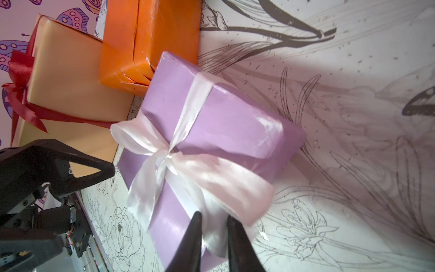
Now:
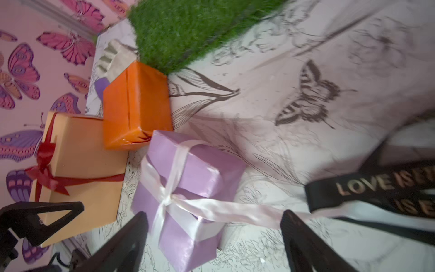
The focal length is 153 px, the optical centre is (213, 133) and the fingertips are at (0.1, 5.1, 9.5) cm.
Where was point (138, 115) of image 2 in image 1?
[149, 39]
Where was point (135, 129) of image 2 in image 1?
[142, 62]
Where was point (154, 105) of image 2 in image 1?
[176, 31]
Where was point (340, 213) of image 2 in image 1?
out of view
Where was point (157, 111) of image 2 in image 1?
[179, 44]
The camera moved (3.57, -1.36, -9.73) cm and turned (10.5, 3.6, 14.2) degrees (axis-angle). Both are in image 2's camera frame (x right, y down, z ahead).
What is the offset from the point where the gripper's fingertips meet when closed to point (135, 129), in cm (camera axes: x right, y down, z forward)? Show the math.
In image 1: (142, 62)
Lens distortion: small, but non-square pixels can throw off triangulation
Depth by eye ≈ 26.7 cm
Right of the camera ≈ -13.6 cm
Down from the camera ≈ -0.5 cm
Offset = (right, down, depth) - fingertips = (-13.6, -0.5, 26.7) - (0.1, 5.1, 9.5) = (-13.7, -5.6, 17.2) cm
Between the fingers? no
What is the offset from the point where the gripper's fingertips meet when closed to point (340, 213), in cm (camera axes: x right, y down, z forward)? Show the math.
In image 1: out of view, so can't triangulate
Depth by eye ≈ 15.9 cm
Right of the camera ≈ 13.2 cm
Down from the camera ≈ 7.8 cm
Offset = (right, down, depth) - fingertips = (13.2, 7.8, 15.9) - (0.1, 5.1, 9.5) = (13.1, 2.7, 6.4) cm
Between the fingers? no
